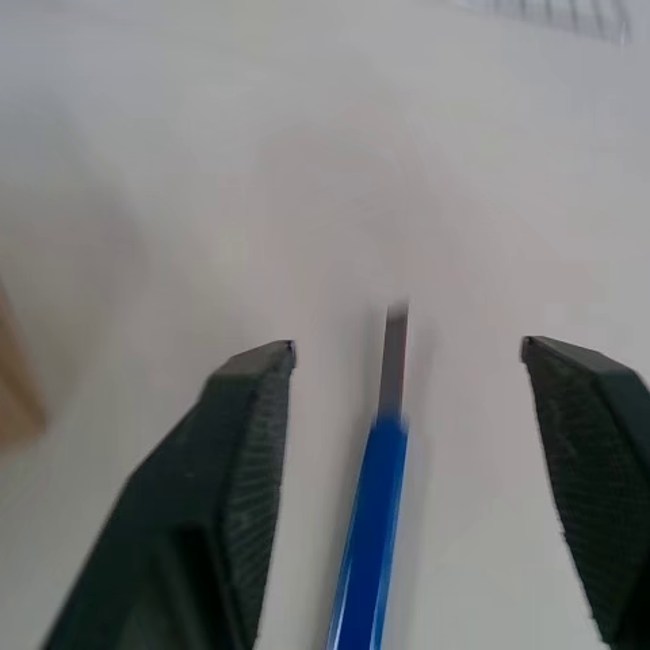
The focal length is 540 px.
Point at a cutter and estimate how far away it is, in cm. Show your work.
Pixel: (374, 508)
Opposite edges: (359, 475), (402, 482)
Span in the image = √((402 − 359)² + (482 − 475)²) = 44 px
Physical span ≈ 1.3 cm
Distance = focal length × physical span ÷ span in the image = 540 × 1.3 ÷ 44 = 16.0 cm
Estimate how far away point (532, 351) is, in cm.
9.9
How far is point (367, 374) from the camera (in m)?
0.188
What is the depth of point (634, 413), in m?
0.068
